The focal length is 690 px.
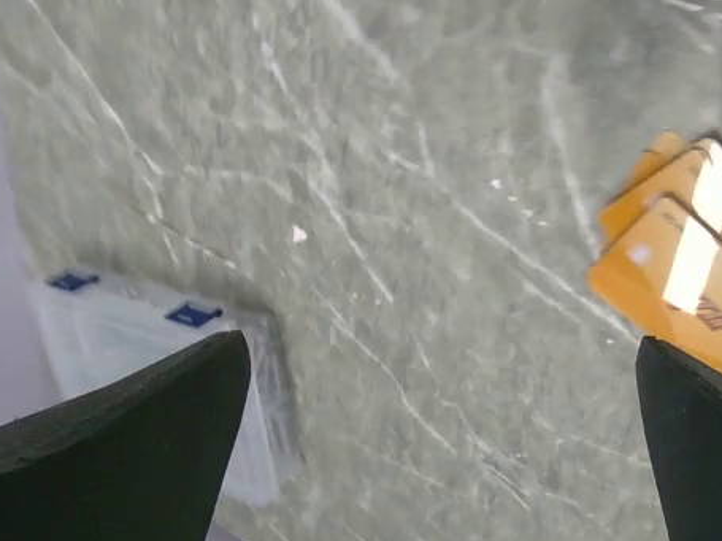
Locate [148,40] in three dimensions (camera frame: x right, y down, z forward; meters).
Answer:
(-0.121, -0.134, 0.419)

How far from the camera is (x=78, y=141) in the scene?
499 millimetres

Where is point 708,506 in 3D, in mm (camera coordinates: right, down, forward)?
(53, 36, 98)

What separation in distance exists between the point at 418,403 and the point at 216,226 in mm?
170

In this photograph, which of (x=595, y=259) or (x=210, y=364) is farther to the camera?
(x=595, y=259)

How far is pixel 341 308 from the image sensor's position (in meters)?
0.419

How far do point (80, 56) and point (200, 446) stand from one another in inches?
15.66

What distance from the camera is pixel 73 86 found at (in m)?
0.476

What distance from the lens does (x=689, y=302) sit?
0.902ft

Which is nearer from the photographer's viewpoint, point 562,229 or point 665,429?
point 665,429

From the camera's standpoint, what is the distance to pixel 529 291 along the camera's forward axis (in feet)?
1.107

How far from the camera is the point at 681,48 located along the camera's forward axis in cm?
25.1

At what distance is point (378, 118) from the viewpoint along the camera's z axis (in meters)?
0.348

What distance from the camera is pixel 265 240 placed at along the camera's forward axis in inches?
17.05

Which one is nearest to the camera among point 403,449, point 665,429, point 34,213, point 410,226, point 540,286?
point 665,429

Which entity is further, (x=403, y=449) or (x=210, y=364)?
(x=403, y=449)

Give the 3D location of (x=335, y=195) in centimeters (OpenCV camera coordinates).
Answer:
(-1.2, -4.1, 38.6)

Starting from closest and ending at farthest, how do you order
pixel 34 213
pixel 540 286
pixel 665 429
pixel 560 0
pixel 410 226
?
pixel 665 429
pixel 560 0
pixel 540 286
pixel 410 226
pixel 34 213

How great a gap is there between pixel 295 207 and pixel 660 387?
303 mm

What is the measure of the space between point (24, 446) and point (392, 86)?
276 mm

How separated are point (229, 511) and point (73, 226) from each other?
26.3cm

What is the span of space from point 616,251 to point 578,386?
0.292 feet

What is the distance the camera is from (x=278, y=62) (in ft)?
1.217
